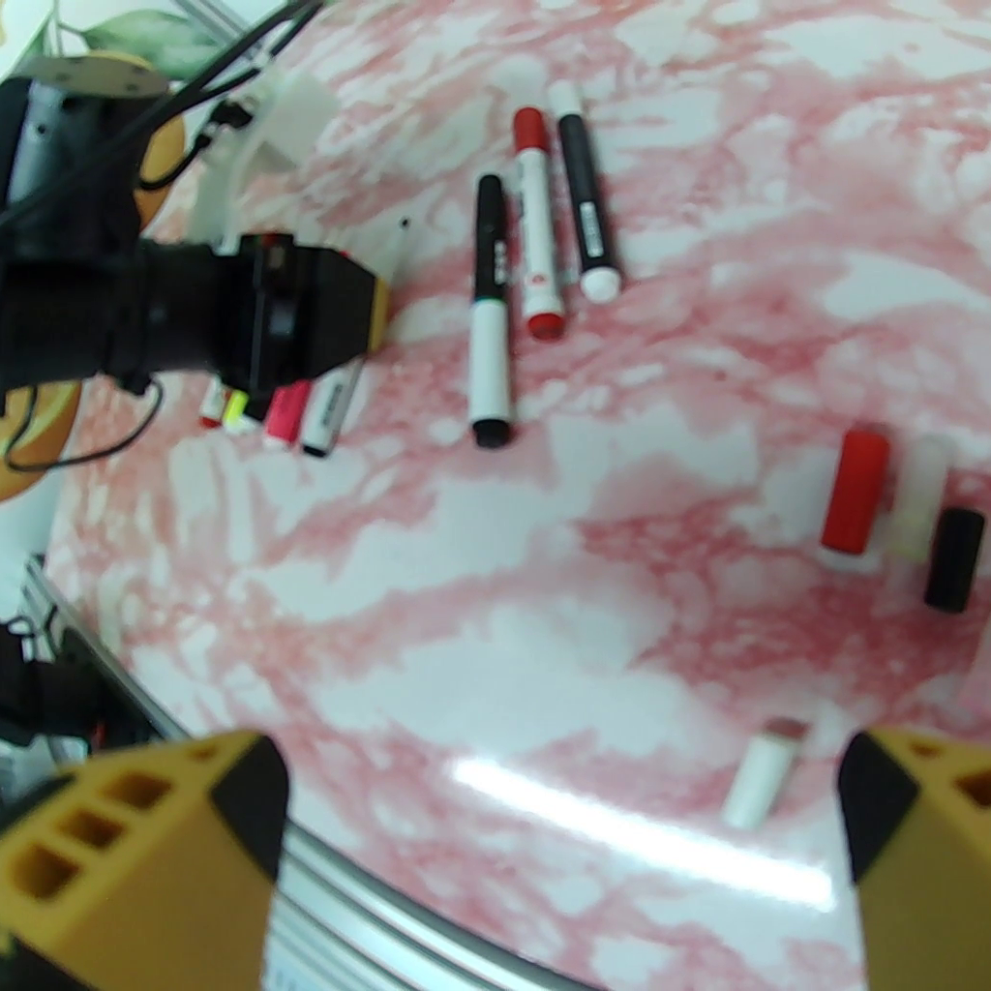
- If a vertical line is drawn on the image halfway between the black cap near 961,527 and the small white cap near 599,284, is the small white cap near 599,284 to its left or right?
- left
- Does moving the red cap near 530,125 a short way to the left in the image take it farther from the black cap near 961,527?
- yes
- Applying a synthetic depth-of-field filter focused right near the lens, which would lose less detail, the black cap near 961,527 or the small white cap near 599,284?
- the black cap
- Which would be the incorrect pick if the instruction was 'take the one on the right in this view', the red-capped marker near 866,452 or the red cap near 530,125?
- the red cap
- If the aim is to nudge the small white cap near 599,284 so it ends up nearer the red-capped marker near 866,452, should the gripper contact the small white cap near 599,284 on its left or right side from the camera's perspective?
- left
